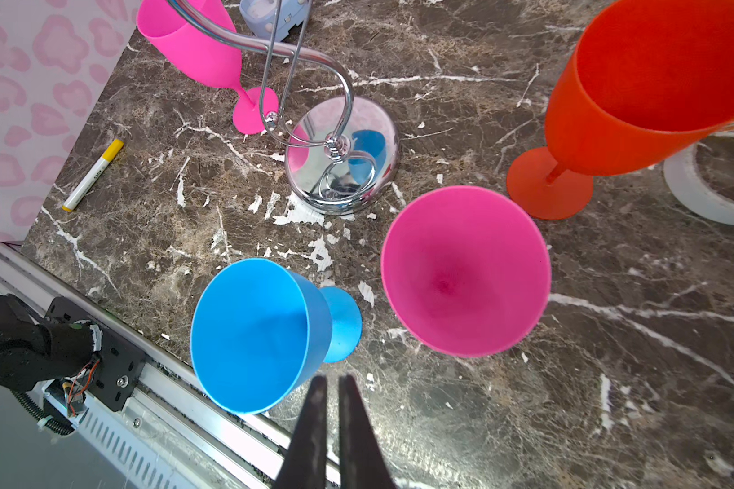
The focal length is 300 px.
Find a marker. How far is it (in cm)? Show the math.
Pixel: (115, 145)
Edge pixels: (65, 210), (120, 140)
Span in pixels = √((120 - 65)² + (210 - 140)²) = 89 px
Physical span ≈ 13.8 cm
Depth = focal length × physical span / span in pixels = 300 × 13.8 / 89 = 46.5 cm
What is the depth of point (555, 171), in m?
0.283
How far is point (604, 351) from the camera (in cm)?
26.1
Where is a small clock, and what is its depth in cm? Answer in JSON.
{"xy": [259, 1], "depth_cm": 45.7}
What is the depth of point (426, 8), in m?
0.406
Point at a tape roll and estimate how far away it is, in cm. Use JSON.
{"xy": [687, 184], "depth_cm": 26.2}
